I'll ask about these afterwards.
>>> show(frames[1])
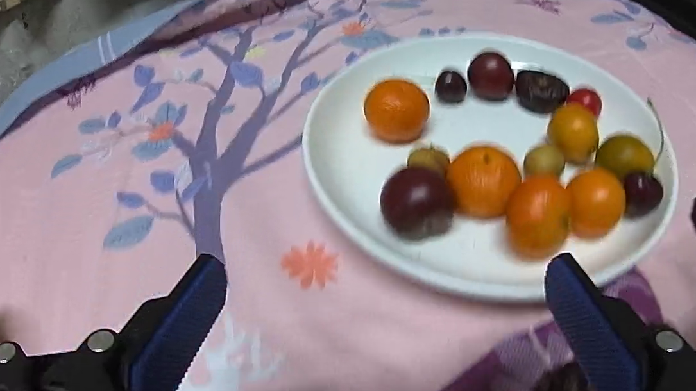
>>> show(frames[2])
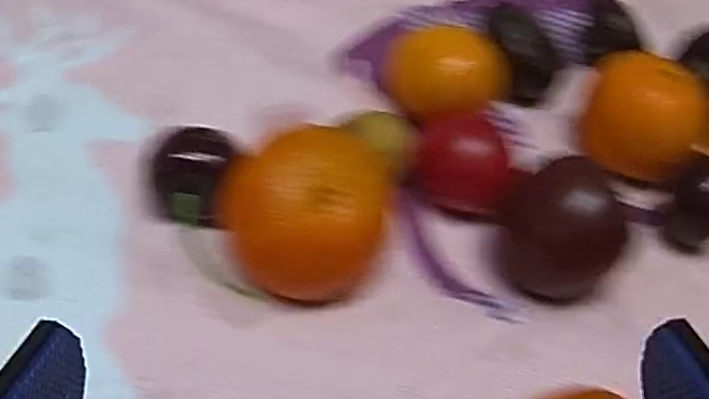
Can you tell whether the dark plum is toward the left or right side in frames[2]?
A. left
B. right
A.
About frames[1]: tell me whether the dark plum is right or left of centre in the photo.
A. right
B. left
A.
